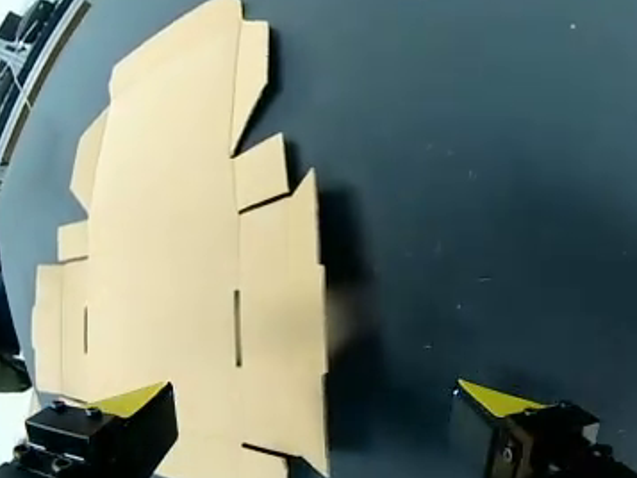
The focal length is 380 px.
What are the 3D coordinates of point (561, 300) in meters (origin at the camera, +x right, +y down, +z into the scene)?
(0.106, 0.025, 0.137)

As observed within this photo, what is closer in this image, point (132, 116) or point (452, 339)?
point (452, 339)

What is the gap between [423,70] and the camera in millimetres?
190

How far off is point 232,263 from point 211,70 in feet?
0.543

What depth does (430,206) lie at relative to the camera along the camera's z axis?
174 millimetres

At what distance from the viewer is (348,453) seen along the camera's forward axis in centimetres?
16.6

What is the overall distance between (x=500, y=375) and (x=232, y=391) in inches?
5.82

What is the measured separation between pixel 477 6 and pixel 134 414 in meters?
0.254

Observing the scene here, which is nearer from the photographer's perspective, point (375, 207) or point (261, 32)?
point (375, 207)

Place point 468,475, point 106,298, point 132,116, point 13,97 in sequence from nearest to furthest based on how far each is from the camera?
1. point 468,475
2. point 106,298
3. point 132,116
4. point 13,97

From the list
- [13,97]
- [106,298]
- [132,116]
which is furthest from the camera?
[13,97]

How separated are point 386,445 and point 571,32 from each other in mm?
242

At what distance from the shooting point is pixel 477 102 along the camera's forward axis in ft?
0.566

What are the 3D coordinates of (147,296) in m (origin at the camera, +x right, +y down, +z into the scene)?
(-0.128, 0.042, 0.258)

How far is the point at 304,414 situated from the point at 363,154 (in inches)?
5.40

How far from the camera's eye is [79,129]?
392mm

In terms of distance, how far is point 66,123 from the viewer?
42.2 cm

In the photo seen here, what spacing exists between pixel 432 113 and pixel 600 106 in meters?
0.092

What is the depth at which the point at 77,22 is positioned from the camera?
984 mm

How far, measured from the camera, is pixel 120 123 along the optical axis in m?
0.331

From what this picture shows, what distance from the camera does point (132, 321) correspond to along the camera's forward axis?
262mm

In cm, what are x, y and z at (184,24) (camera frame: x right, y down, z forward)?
(-13.4, -21.9, 31.9)
